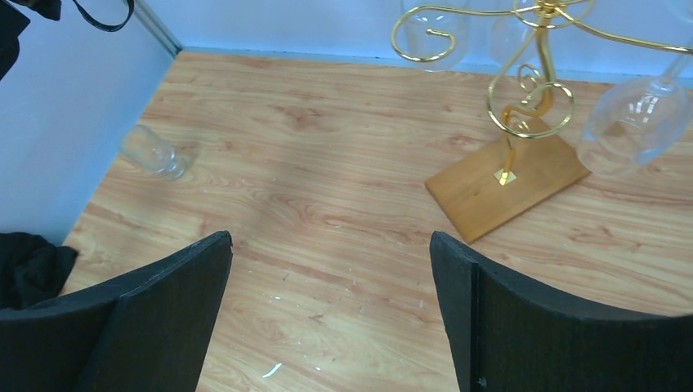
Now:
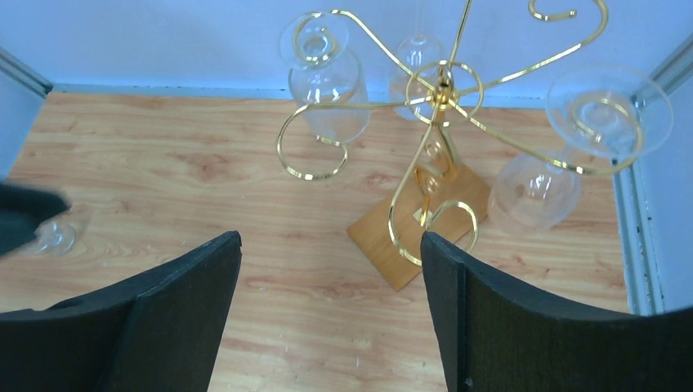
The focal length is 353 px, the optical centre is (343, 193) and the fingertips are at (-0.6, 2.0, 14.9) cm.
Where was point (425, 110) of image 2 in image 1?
[531, 18]
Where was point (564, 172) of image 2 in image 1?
[673, 91]
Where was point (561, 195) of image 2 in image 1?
[668, 119]
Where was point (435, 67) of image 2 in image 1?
out of view
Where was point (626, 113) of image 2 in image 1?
out of view
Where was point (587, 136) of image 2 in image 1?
out of view
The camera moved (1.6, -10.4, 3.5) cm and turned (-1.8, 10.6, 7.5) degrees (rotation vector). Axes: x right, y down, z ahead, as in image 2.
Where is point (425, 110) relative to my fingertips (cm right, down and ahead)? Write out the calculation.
Match in image 1: (531, 18)
Lens distortion: small
Without the rotation = (531, 18) rotated by (1.8, -10.6, -7.5) degrees = (433, -1)
Parallax in y = -1 − 110 = -111 px
Pixels from centre = -1 − 193 = -194 px
Depth = (focal length × move down − pixels from centre × move ahead) ÷ parallax = (353 × (-10.4) − (-194) × 3.5) ÷ (-111) = (-3671.2 − (-679)) ÷ (-111) = -2992.2 ÷ (-111) = 27.0 cm
Right of the camera = (x − centre x) × depth ÷ focal length = (425 − 343) × 27.0 ÷ 353 = 6.3 cm
Down from the camera = (y − centre y) × depth ÷ focal length = (110 − 193) × 27.0 ÷ 353 = -6.3 cm
From the fingertips = (right, down, depth) − fingertips = (6.3, -6.3, 27.0) − (-0.6, 2.0, 14.9) = (6.9, -8.3, 12.1) cm
Between the fingers? no
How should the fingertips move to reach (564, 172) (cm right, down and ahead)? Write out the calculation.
Match in image 1: (673, 91)
Lens distortion: small
Without the rotation = (673, 91) rotated by (1.8, -10.6, -7.5) degrees = (556, 60)
Parallax in y = 60 − 172 = -112 px
Pixels from centre = 60 − 193 = -133 px
Depth = (focal length × move down − pixels from centre × move ahead) ÷ parallax = (353 × (-10.4) − (-133) × 3.5) ÷ (-112) = (-3671.2 − (-465.5)) ÷ (-112) = -3205.7 ÷ (-112) = 28.6 cm
Right of the camera ≈ 18.1 cm
Down from the camera ≈ -1.7 cm
From the fingertips = (right, down, depth) − fingertips = (18.1, -1.7, 28.6) − (-0.6, 2.0, 14.9) = (18.7, -3.7, 13.7) cm
Between the fingers? no
